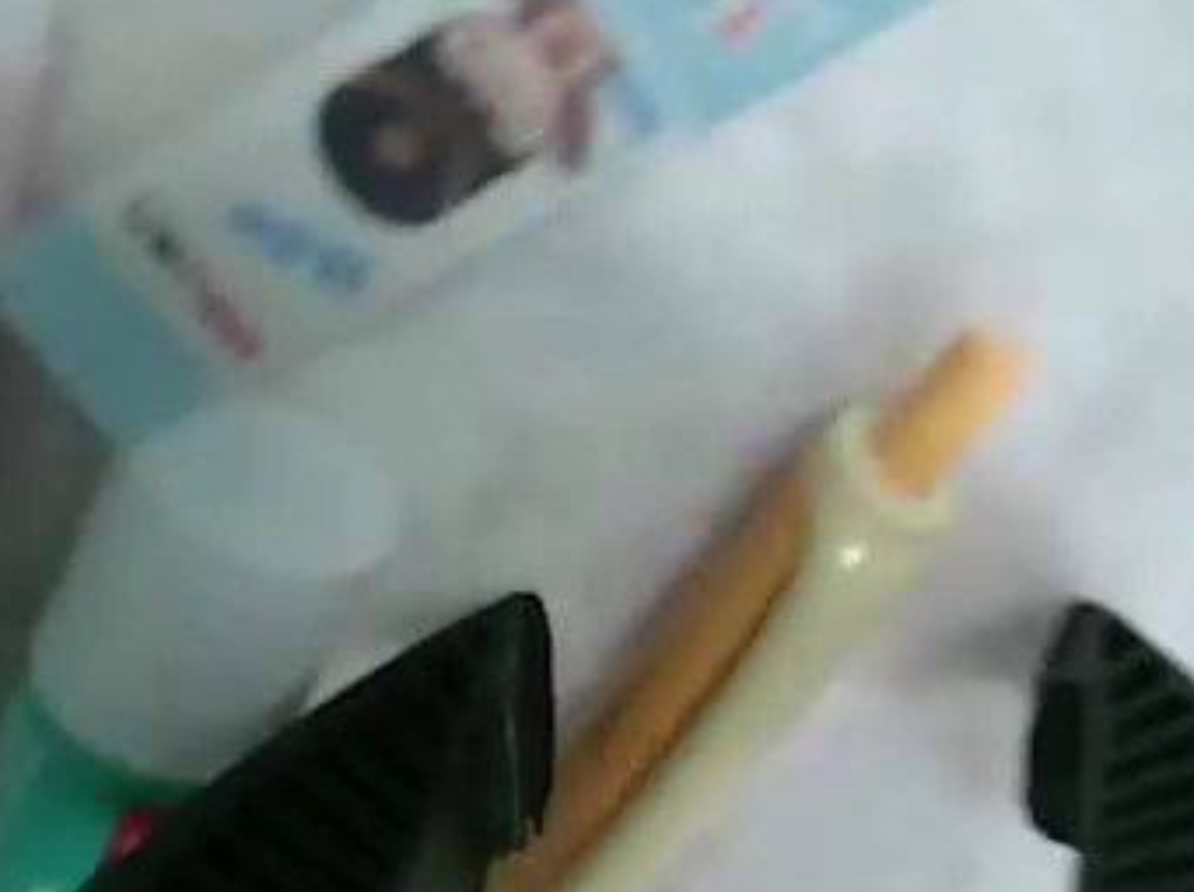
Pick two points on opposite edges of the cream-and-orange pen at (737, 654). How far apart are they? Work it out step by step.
Real size ≈ 1.4 cm
Edges: (673, 601), (802, 708)
Apparent size = √((802 − 673)² + (708 − 601)²) = 168 px
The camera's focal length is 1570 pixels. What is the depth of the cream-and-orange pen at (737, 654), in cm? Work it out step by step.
Depth = focal length × real size / apparent size = 1570 × 1.4 / 168 = 13.1 cm
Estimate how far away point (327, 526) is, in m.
0.125
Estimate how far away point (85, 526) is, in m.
0.129
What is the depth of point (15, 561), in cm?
14.2
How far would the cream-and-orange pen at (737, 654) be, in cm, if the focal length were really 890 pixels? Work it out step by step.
Depth = focal length × real size / apparent size = 890 × 1.4 / 168 = 7.4 cm
